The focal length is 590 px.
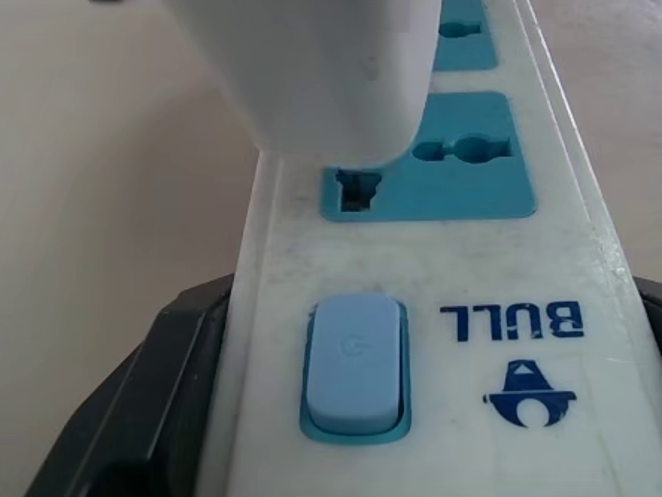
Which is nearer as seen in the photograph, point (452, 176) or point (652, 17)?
point (452, 176)

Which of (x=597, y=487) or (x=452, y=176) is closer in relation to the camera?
(x=597, y=487)

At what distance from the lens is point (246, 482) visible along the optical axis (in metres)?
0.064

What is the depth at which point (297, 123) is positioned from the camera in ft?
0.220

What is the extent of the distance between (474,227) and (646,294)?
0.026 m

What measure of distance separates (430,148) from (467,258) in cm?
2.5

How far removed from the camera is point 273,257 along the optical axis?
85 millimetres

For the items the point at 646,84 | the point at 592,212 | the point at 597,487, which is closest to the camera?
the point at 597,487

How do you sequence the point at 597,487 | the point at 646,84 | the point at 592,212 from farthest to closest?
the point at 646,84 → the point at 592,212 → the point at 597,487

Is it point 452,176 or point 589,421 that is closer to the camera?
point 589,421

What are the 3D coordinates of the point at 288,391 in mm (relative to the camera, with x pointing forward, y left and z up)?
(71, 5, -17)

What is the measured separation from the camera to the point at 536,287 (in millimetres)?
77

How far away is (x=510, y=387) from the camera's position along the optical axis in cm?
6.8

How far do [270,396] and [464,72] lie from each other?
73 mm

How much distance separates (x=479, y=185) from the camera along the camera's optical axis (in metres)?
0.090

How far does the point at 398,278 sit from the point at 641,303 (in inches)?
1.27

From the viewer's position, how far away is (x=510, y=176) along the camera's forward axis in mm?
91

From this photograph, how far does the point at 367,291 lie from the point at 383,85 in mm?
28

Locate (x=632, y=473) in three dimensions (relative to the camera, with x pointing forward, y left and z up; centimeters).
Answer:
(6.1, -3.2, -2.4)

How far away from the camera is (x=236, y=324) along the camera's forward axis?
78 millimetres

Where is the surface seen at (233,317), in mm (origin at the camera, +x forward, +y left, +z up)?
(80, 13, -9)

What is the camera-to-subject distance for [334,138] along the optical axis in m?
0.071

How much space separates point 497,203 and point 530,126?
0.068 feet
